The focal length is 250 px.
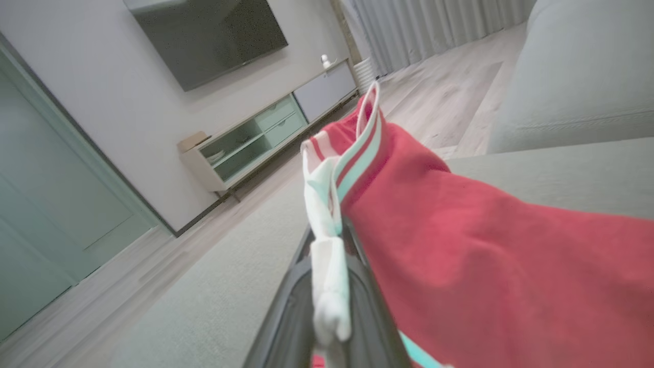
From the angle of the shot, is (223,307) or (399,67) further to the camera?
(399,67)

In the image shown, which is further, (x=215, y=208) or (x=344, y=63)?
(x=344, y=63)

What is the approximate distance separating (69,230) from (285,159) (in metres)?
1.955

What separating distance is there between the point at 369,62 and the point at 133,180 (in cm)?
274.8

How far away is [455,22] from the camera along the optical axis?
280.5cm

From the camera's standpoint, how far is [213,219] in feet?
6.293

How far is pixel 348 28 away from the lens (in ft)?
9.510

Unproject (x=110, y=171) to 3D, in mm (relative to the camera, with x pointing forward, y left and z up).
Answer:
(1668, 1473, 226)

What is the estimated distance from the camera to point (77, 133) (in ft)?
5.011

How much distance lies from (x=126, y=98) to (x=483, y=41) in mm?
3266

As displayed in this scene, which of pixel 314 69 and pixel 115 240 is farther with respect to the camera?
pixel 314 69

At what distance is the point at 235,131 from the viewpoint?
2.038 meters

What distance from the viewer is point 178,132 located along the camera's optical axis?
6.277 feet

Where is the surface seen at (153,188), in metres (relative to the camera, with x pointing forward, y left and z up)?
(1.816, 1.270, 0.117)

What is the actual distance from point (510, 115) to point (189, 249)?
1.767 m

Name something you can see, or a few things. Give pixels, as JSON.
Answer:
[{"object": "red cloth", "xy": [459, 256]}]

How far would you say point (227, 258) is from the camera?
1.349ft

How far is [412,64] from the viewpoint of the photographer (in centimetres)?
335.5
